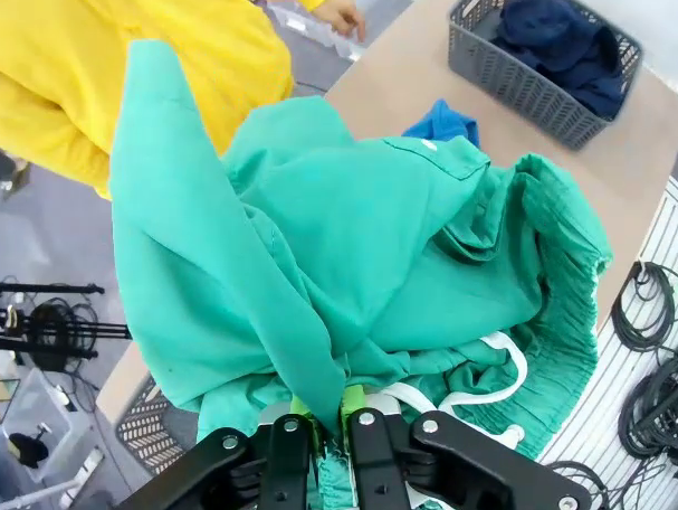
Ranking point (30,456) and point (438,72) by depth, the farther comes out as point (30,456).
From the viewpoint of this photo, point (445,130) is 54.2 cm away.
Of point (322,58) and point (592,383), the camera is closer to point (592,383).
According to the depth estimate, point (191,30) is 49.8 cm from the camera.
